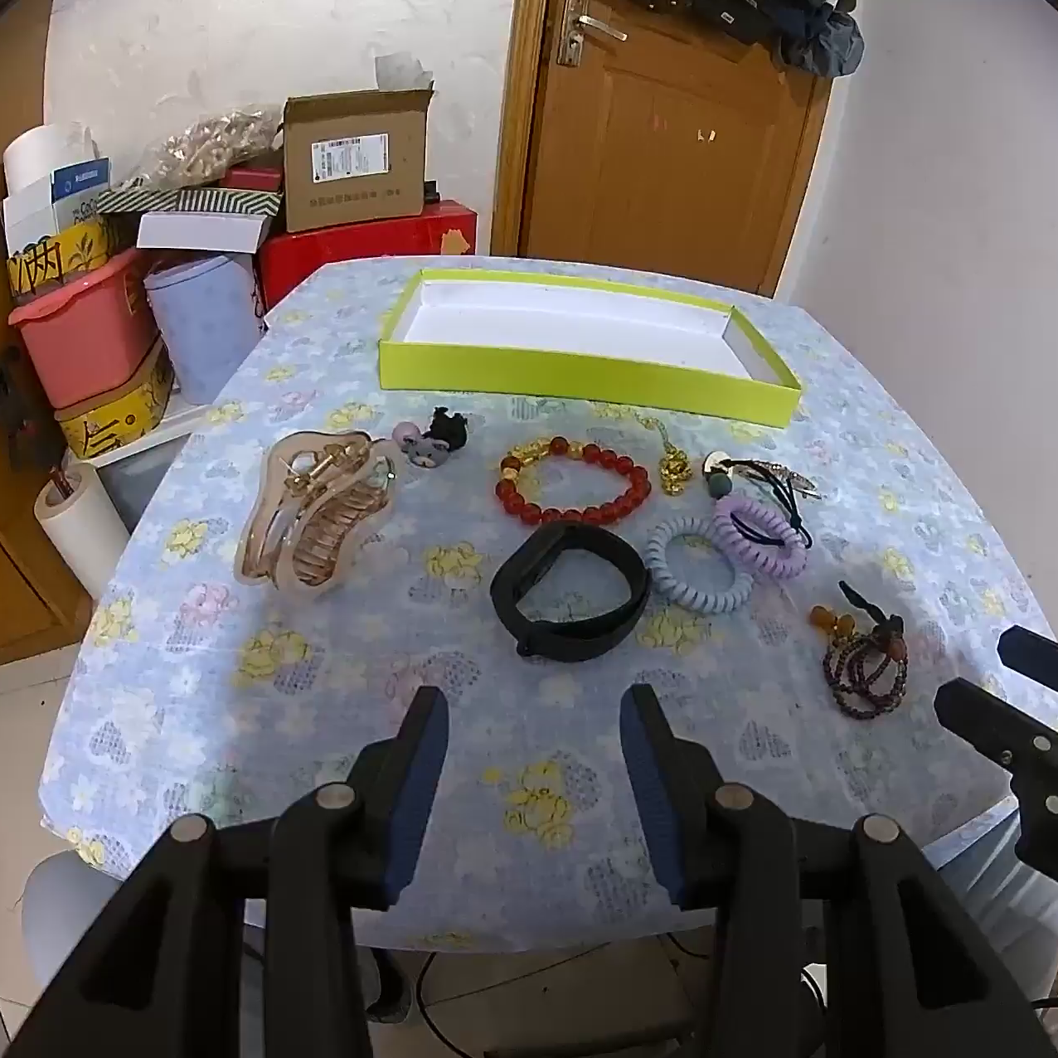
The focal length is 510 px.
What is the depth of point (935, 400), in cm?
95.9
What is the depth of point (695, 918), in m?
0.128
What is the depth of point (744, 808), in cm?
7.1
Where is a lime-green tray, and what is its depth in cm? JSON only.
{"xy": [753, 387], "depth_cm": 29.4}
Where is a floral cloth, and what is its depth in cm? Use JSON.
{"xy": [218, 698], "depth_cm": 15.9}
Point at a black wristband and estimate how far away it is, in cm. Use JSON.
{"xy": [569, 642], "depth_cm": 17.8}
